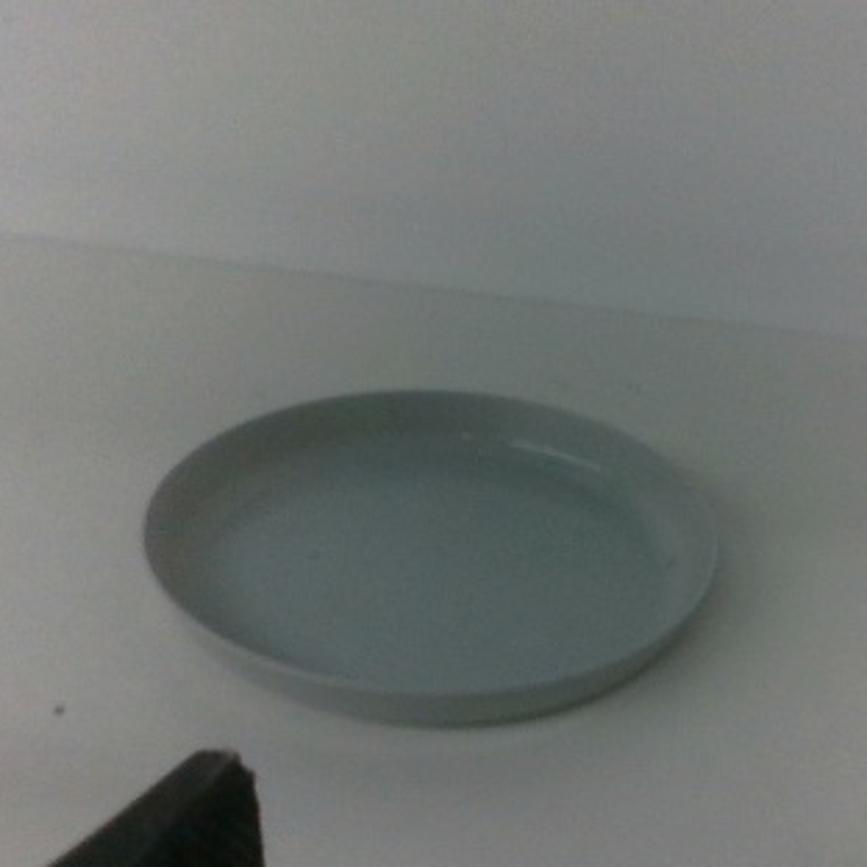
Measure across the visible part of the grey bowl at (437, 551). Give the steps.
True size ~ 19.1 cm
Opposite edges: (148, 558), (715, 558)
Size in pixels = 715 - 148 = 567 px
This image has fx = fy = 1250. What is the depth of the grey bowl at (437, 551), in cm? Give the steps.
Depth = focal length * true size / size in pixels = 1250 * 19.1 / 567 = 42.1 cm
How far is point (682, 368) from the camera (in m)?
0.592
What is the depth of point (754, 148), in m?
0.603
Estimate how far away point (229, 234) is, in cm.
65.3
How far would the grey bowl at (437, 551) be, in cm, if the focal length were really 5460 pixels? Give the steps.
Depth = focal length * true size / size in pixels = 5460 * 19.1 / 567 = 183.9 cm
